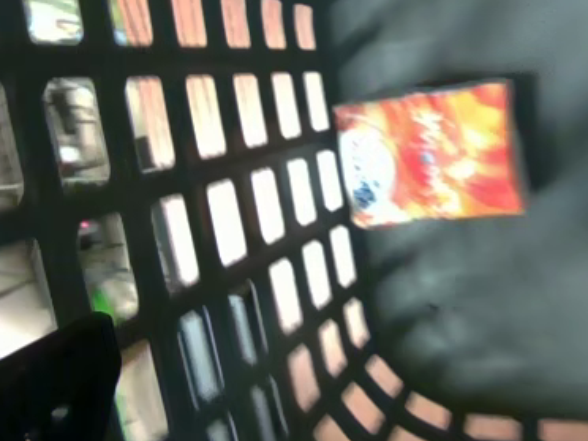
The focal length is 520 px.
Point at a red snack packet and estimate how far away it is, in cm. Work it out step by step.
Location: (429, 162)
Endpoints: (341, 167), (514, 147)
Apparent span = sqrt((514 - 341)^2 + (167 - 147)^2) = 174 px
Physical span ≈ 7.0 cm
Distance = focal length * physical span / apparent span = 520 * 7.0 / 174 = 20.9 cm
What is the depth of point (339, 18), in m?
0.234
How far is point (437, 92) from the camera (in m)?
0.202
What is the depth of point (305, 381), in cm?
19.9
